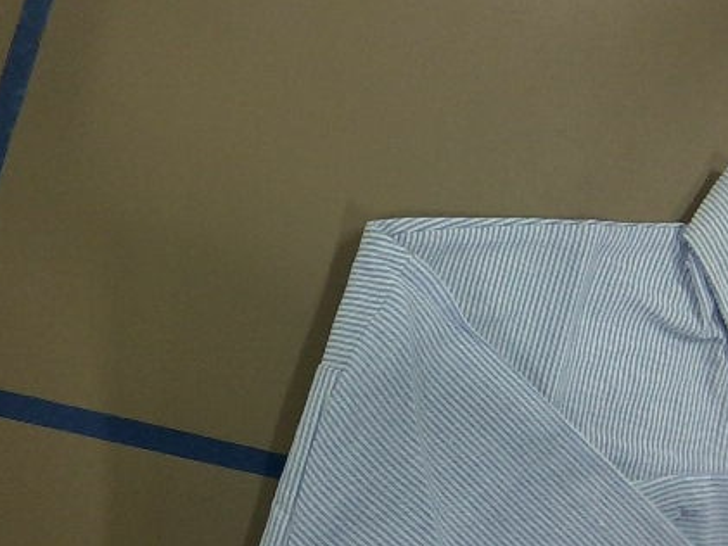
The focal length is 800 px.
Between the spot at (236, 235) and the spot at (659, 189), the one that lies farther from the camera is the spot at (659, 189).
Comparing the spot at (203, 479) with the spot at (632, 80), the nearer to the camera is the spot at (203, 479).
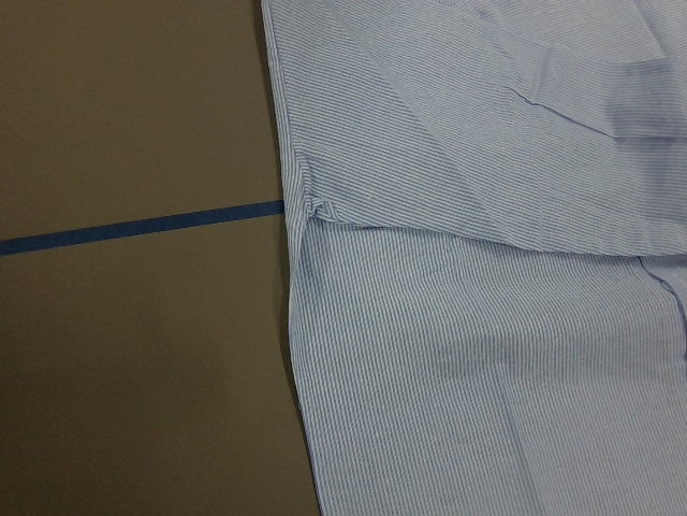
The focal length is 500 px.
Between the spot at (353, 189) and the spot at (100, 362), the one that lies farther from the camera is the spot at (353, 189).
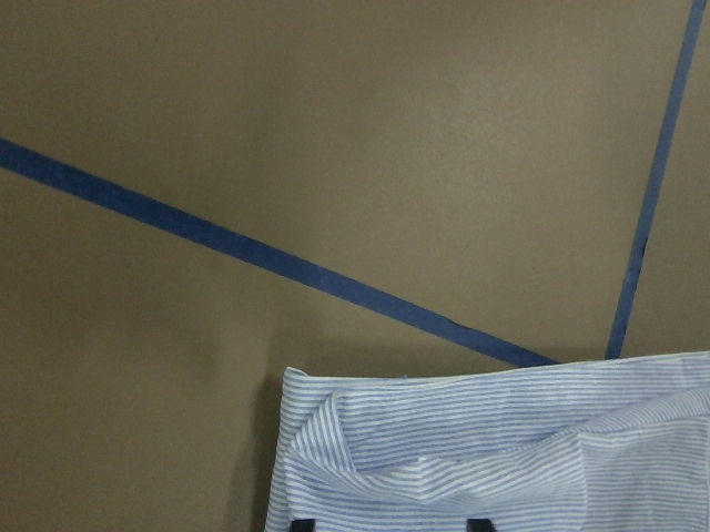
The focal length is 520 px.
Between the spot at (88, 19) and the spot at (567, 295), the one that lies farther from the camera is the spot at (567, 295).
